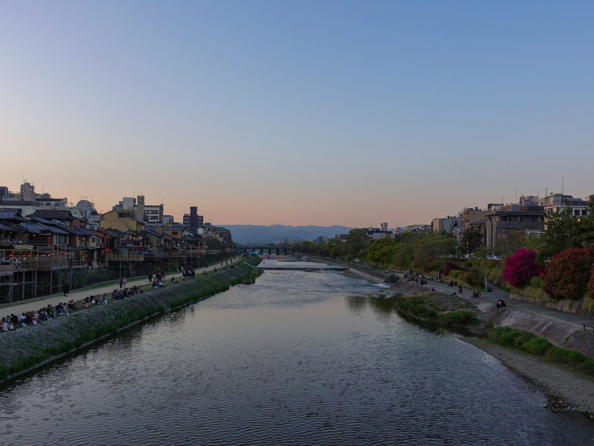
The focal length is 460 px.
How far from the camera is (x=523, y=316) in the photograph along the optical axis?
3920 centimetres

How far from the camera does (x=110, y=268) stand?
7221 cm

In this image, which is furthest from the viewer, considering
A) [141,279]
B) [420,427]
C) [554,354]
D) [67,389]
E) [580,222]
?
[141,279]

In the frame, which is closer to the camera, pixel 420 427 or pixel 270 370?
pixel 420 427

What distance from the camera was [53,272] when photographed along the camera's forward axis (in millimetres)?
50133

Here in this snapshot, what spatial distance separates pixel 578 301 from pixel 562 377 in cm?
1370

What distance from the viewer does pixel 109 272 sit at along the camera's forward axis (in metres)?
68.5

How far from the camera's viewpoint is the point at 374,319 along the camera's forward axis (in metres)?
48.8

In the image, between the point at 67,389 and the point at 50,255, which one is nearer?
the point at 67,389

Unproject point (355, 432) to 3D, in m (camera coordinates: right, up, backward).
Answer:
(2.55, -9.11, -19.94)

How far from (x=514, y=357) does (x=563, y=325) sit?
4925 millimetres

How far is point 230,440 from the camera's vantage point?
19.0 meters

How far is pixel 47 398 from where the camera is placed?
2296cm

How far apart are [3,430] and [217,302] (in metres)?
43.2

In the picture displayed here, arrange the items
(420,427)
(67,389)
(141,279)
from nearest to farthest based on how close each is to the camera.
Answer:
(420,427)
(67,389)
(141,279)

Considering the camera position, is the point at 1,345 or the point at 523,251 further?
the point at 523,251

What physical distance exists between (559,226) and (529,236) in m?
27.5

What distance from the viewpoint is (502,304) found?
146ft

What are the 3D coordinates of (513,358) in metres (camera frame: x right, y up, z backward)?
(14.88, -9.33, -31.83)

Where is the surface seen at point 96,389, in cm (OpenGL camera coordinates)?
(-1083, -895, -2449)

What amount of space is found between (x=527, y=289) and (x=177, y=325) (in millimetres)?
35434

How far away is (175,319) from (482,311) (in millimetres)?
31621

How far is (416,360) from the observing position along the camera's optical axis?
3120 cm
